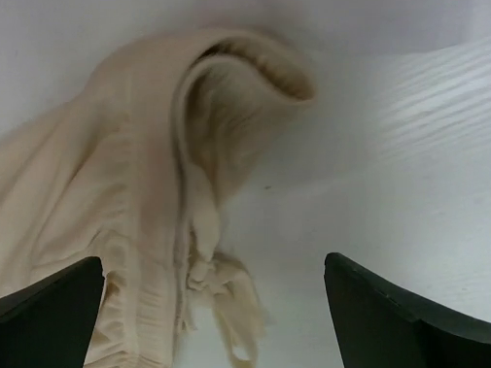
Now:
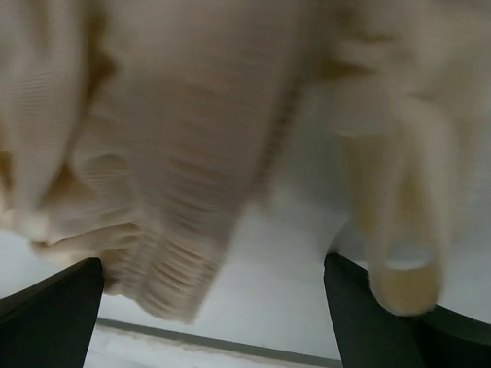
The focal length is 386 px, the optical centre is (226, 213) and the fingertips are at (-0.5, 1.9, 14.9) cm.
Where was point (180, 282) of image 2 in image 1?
out of view
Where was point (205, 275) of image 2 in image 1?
out of view
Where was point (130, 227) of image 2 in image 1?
[122, 353]
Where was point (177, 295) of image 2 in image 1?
out of view
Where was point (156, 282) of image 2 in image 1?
out of view
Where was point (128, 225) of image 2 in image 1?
[121, 352]
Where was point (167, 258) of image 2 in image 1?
[143, 367]
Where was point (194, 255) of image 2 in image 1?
[158, 362]
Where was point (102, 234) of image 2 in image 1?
[106, 359]
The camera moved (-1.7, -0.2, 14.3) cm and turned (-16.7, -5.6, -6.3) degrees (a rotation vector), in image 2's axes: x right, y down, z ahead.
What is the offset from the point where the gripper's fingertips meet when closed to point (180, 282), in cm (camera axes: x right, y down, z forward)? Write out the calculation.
In image 1: out of view, so can't triangulate
Estimated depth ≈ 14.0 cm
Right of the camera = (x - centre x) × depth / focal length = (180 - 226) × 14.0 / 386 = -1.7 cm
Down from the camera = (y - centre y) × depth / focal length = (282 - 213) × 14.0 / 386 = 2.5 cm
From the fingertips = (right, down, depth) - fingertips = (-1.7, 2.5, 14.0) - (-0.5, 1.9, 14.9) = (-1.2, 0.6, -0.9) cm
Between the fingers? yes
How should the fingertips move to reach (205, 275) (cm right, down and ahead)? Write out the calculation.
In image 1: out of view, so can't triangulate
Estimated depth ≈ 13.8 cm
Right of the camera = (x - centre x) × depth / focal length = (205 - 226) × 13.8 / 386 = -0.8 cm
Down from the camera = (y - centre y) × depth / focal length = (275 - 213) × 13.8 / 386 = 2.2 cm
From the fingertips = (right, down, depth) - fingertips = (-0.8, 2.2, 13.8) - (-0.5, 1.9, 14.9) = (-0.3, 0.3, -1.1) cm
Between the fingers? yes
